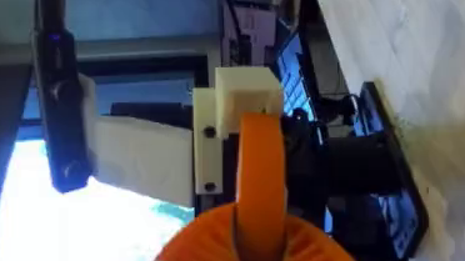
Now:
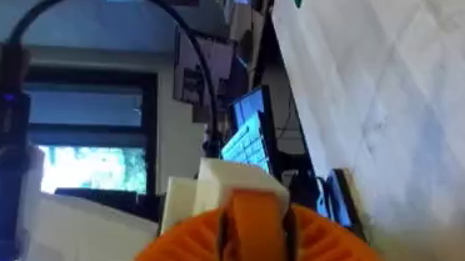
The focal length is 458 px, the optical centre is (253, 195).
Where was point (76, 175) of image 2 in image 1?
hidden
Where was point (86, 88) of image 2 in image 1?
[142, 76]
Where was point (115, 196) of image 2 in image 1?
[159, 107]
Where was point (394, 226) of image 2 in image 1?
[420, 118]
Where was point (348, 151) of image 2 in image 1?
[378, 63]
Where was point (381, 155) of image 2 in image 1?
[405, 52]
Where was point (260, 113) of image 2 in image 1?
[299, 55]
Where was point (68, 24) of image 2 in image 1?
[119, 16]
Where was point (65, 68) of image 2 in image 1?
[121, 59]
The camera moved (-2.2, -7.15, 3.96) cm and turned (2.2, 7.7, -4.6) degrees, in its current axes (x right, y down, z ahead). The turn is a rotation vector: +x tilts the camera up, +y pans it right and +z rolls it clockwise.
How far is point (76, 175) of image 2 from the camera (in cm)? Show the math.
Same point in image 1: hidden, so can't triangulate
Estimated depth ≈ 303.6 cm
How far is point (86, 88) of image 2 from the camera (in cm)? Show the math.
Same point in image 1: (142, 76)
Lens distortion: small
Corrected for the turn = (142, 76) rotated by (-2.2, -7.7, 4.6) degrees = (85, 79)
Parallax in y = 79 - 88 = -9 px, too small to triangulate
Estimated depth ≈ 322.6 cm
